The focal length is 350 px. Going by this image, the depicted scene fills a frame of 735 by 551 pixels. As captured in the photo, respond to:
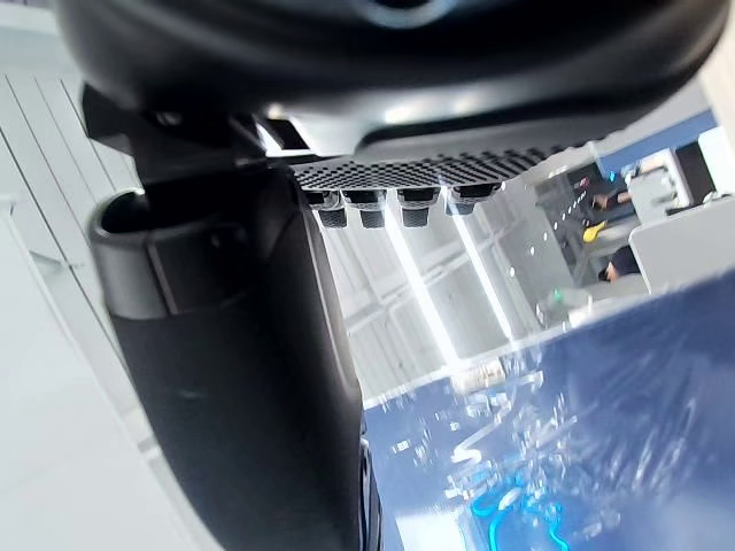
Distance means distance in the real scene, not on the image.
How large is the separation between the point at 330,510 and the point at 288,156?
0.070m

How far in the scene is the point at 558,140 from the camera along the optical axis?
0.055m

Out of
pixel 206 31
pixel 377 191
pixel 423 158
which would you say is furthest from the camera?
pixel 377 191

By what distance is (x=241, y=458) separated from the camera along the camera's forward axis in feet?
0.178

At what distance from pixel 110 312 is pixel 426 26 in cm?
5.8

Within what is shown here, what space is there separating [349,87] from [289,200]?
0.95 inches

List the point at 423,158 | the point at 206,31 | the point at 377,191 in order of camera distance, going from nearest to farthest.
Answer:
1. the point at 206,31
2. the point at 423,158
3. the point at 377,191

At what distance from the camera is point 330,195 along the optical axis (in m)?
0.138

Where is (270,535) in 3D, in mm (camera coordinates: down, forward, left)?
(45, 61, 19)

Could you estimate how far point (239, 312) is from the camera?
0.164ft

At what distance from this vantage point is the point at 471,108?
47 millimetres

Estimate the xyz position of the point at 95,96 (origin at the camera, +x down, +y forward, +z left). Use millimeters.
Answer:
(-26, 49, 40)

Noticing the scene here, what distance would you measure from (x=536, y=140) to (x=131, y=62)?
0.058m

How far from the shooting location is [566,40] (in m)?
0.040

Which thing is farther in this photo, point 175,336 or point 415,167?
point 415,167

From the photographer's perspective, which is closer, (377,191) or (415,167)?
(415,167)

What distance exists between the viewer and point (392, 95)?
0.146ft

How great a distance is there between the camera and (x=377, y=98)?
45mm

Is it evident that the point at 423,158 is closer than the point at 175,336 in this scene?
No

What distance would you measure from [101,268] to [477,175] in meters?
0.085

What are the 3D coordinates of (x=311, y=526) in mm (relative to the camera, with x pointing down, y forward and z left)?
(44, 61, 11)

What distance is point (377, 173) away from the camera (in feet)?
0.314
